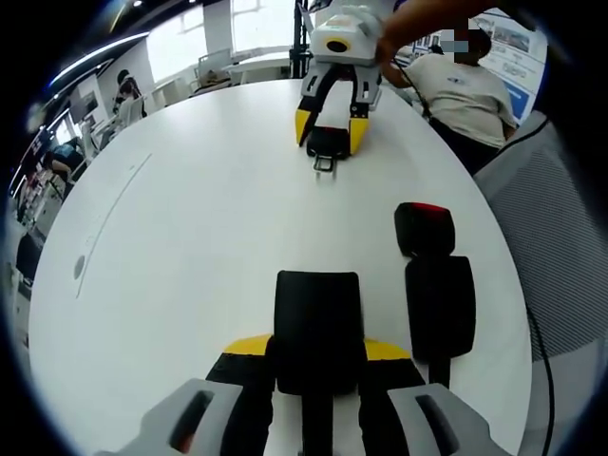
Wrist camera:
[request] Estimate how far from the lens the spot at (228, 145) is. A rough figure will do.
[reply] around 25 cm
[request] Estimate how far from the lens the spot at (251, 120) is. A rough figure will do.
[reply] around 30 cm
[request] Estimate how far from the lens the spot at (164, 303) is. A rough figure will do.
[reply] around 13 cm
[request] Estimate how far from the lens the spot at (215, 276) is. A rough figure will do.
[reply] around 15 cm
